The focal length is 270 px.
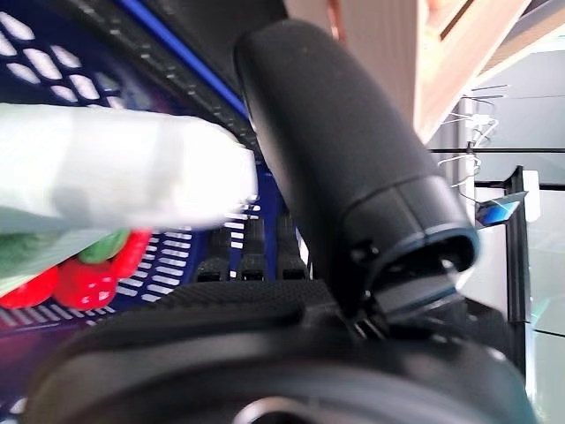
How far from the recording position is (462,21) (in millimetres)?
328

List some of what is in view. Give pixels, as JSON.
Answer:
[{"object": "white stalk", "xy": [114, 168]}]

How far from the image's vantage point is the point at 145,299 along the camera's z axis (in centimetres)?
36.0
